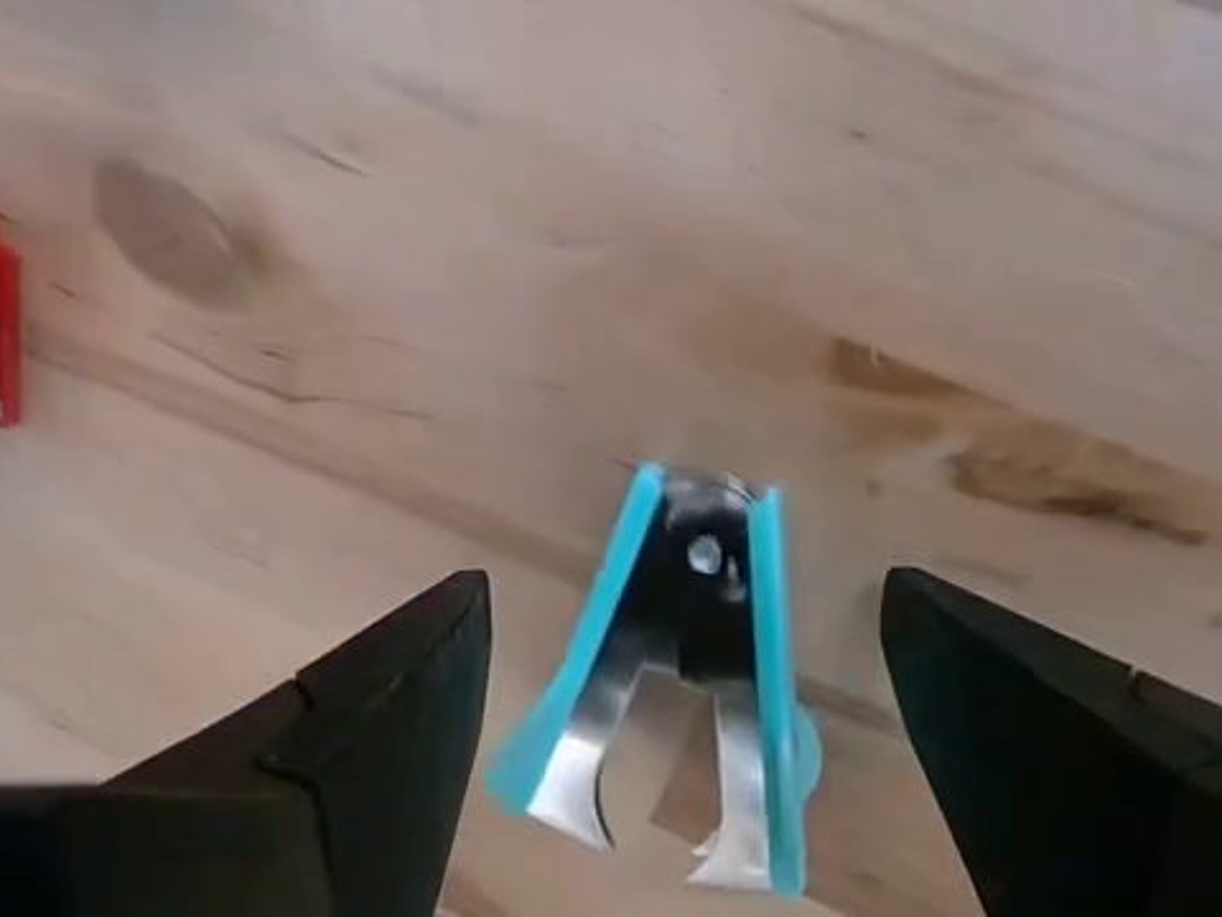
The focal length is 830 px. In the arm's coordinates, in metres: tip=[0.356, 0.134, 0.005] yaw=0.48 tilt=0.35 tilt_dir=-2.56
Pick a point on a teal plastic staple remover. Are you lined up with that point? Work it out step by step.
Teal plastic staple remover: at (688, 602)
Where the gripper would land: (718, 566)
Offset right in the picture ≈ -0.004 m
Offset up in the picture ≈ -0.006 m
Picture right, in the arm's axes = (cos(yaw), sin(yaw)) = (cos(0.48), sin(0.48)) = (0.887, 0.462)
Picture up, in the arm's axes = (-sin(yaw), cos(yaw)) = (-0.462, 0.887)
Move = offset right × picture right + offset up × picture up = -0.004 × (0.887, 0.462) + (-0.006) × (-0.462, 0.887) = (-0.001, -0.007) m
New position = tip + move = (0.356, 0.134) + (-0.001, -0.007) = (0.355, 0.127) m
Distance to move = √((-0.001)² + (-0.007)²) = 0.007 m
Lined up (within 0.02 m)? 0.007 < 0.02, so yes
